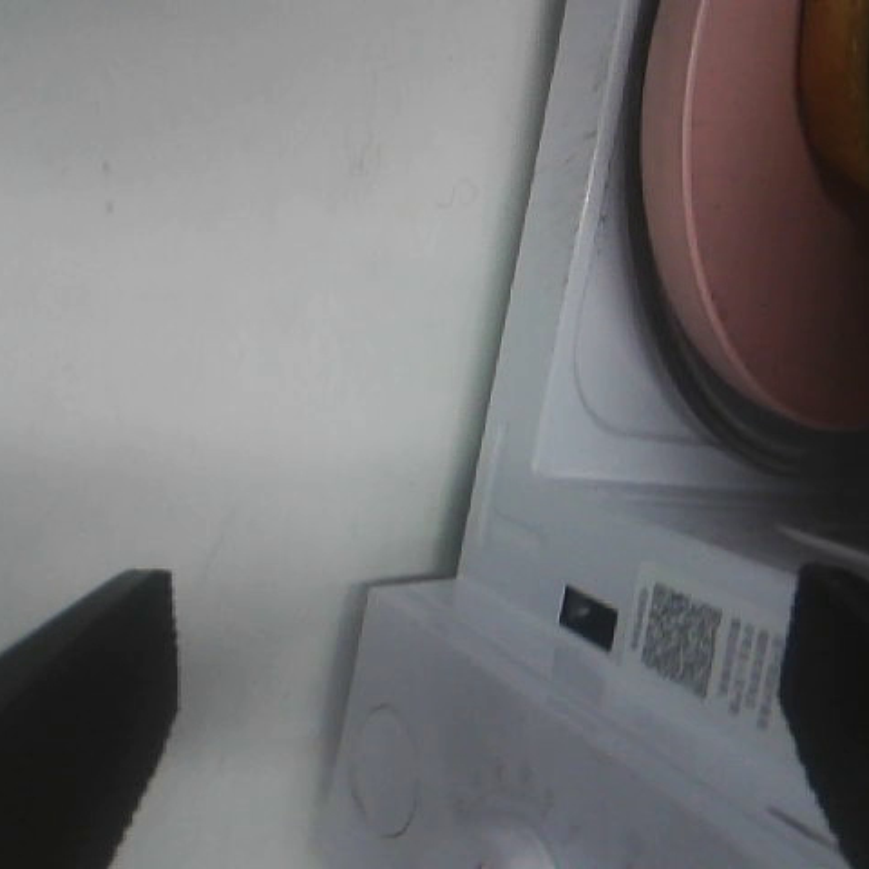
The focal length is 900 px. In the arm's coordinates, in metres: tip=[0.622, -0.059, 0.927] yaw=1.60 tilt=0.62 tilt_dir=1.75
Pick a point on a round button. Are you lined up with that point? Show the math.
Round button: at (382, 770)
Where the gripper would land if lowered straight down: (119, 372)
Error right in the image ≈ 0.053 m
Error up in the image ≈ -0.123 m
Image right, in the arm's axes = (cos(yaw), sin(yaw)) = (cos(1.60), sin(1.60)) = (-0.029, 1.000)
Image up, in the arm's axes = (-sin(yaw), cos(yaw)) = (-1.000, -0.029)
Move = error right · image right + error up · image up = 0.053 · (-0.029, 1.000) + (-0.123) · (-1.000, -0.029) = (0.121, 0.057) m
New position = tip + move = (0.622, -0.059) + (0.121, 0.057) = (0.743, -0.002) m
Distance to move = √(0.121² + 0.057²) = 0.134 m
Lined up (within 0.02 m)? 0.134 ≥ 0.02, so no
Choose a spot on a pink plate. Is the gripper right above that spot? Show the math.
Pink plate: at (830, 299)
Where the gripper would land if lowered straight down: (119, 372)
Error right in the image ≈ 0.238 m
Error up in the image ≈ 0.008 m
Image right, in the arm's axes = (cos(yaw), sin(yaw)) = (cos(1.60), sin(1.60)) = (-0.029, 1.000)
Image up, in the arm's axes = (-sin(yaw), cos(yaw)) = (-1.000, -0.029)
Move = error right · image right + error up · image up = 0.238 · (-0.029, 1.000) + 0.008 · (-1.000, -0.029) = (-0.015, 0.238) m
New position = tip + move = (0.622, -0.059) + (-0.015, 0.238) = (0.607, 0.179) m
Distance to move = √((-0.015)² + 0.238²) = 0.238 m
Lined up (within 0.02 m)? 0.238 ≥ 0.02, so no
